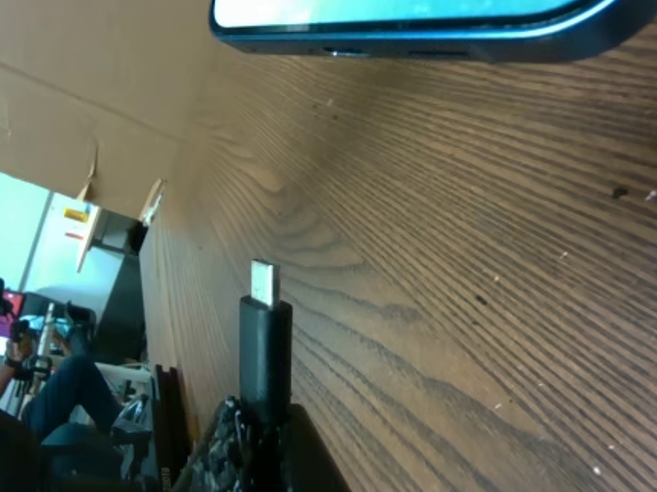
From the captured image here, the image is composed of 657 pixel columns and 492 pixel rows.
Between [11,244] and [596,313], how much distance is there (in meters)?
3.968

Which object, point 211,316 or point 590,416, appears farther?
point 211,316

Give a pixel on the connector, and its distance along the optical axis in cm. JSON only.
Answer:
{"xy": [264, 325], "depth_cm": 8.8}

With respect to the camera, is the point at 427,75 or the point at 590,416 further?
the point at 427,75

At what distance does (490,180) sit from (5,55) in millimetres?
697

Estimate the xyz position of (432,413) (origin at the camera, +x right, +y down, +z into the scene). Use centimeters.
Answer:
(3.6, 5.9, 17.9)

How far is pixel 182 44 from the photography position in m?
0.703

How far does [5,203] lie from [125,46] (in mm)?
3227

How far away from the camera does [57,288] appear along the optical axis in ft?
11.796

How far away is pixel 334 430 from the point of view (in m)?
0.222

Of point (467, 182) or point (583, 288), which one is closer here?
point (583, 288)

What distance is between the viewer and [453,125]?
0.715ft

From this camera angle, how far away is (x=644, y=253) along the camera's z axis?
13.7 cm

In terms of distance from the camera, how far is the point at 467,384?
0.561 feet

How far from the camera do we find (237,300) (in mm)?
370

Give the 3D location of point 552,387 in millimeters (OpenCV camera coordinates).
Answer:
(63, 40, 146)

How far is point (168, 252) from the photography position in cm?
61.9

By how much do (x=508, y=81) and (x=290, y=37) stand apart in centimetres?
14.7
